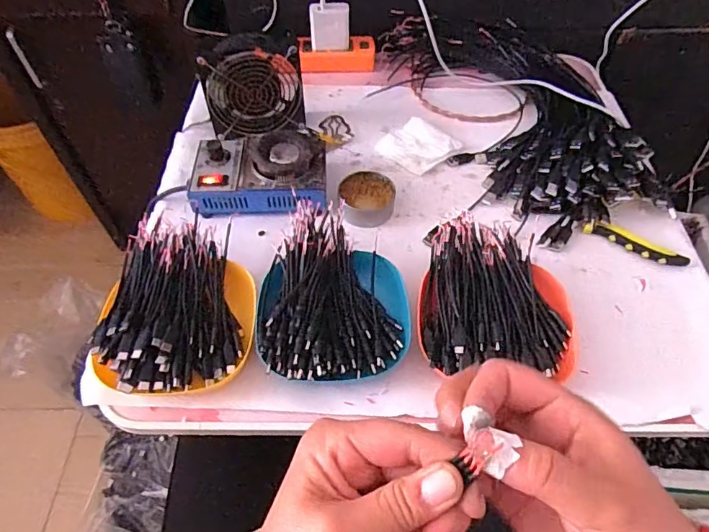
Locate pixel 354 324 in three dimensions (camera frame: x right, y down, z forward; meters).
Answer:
(0.000, 0.053, 0.442)

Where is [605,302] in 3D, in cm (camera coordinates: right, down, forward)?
(25.3, 3.7, 49.6)

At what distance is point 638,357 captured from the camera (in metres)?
0.461

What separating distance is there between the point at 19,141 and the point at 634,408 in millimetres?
1268

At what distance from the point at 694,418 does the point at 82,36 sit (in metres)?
1.008

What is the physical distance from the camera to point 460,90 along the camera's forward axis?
2.303 ft

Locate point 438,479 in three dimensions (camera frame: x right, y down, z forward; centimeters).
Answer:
(3.6, 9.1, 21.0)

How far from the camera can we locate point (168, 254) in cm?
47.5

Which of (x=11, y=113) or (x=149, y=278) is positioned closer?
(x=149, y=278)

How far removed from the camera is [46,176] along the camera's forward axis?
1240 millimetres

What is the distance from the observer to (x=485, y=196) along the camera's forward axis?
0.570 m

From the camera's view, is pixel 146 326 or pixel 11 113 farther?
pixel 11 113

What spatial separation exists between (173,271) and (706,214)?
39.00 inches

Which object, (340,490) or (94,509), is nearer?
(340,490)

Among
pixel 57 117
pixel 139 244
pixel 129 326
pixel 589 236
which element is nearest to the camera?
pixel 129 326

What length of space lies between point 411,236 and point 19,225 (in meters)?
1.317

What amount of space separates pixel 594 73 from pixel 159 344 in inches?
27.10

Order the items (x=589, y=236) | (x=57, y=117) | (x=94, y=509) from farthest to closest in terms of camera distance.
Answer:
(x=57, y=117) → (x=94, y=509) → (x=589, y=236)

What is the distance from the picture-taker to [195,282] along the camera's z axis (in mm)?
462

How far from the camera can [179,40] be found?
30.20 inches

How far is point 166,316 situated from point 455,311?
0.255 m

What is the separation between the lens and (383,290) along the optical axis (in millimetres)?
470

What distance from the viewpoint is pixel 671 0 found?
73.2 cm
